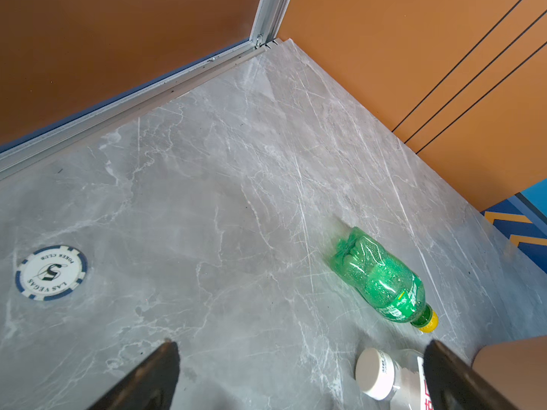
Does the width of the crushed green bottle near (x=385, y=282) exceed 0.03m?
Yes.
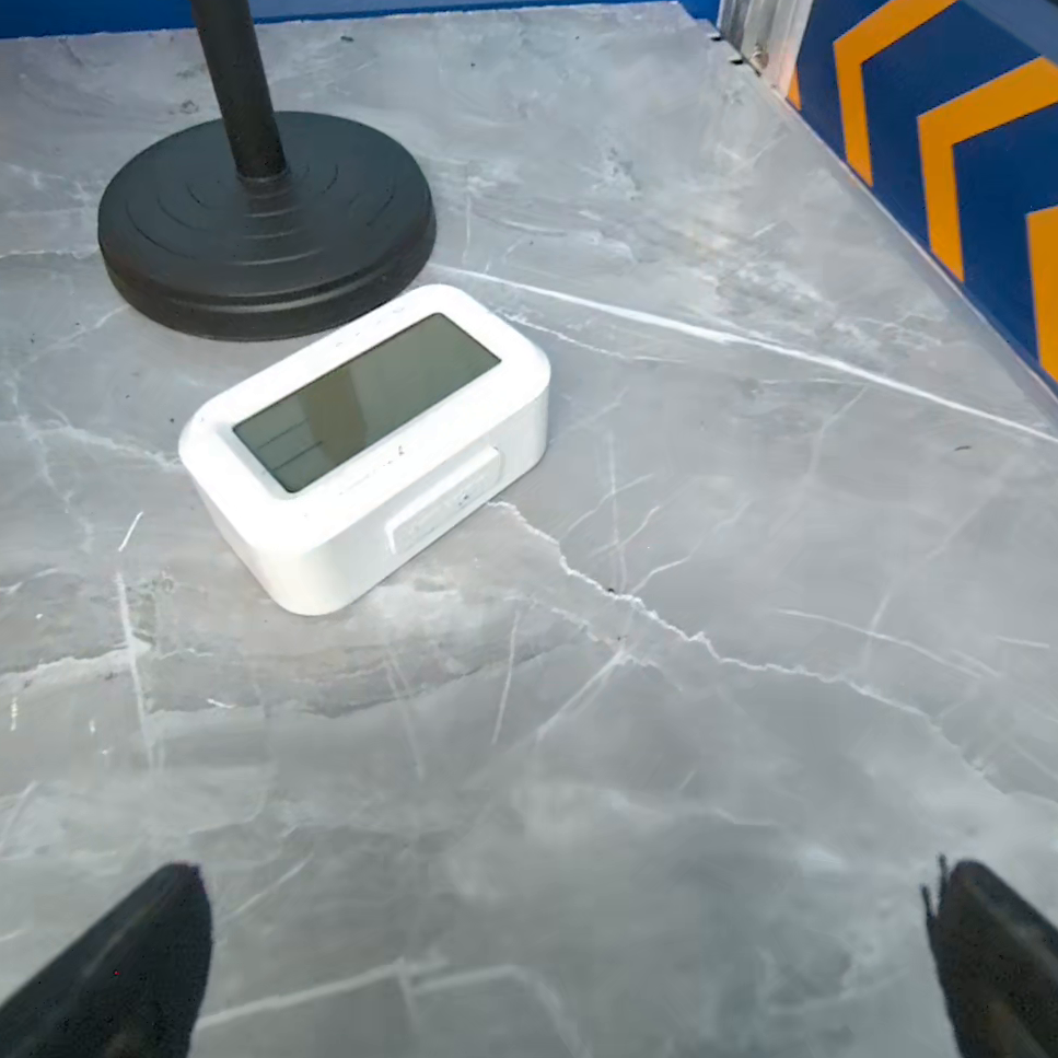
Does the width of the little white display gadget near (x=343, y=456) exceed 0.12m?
No.
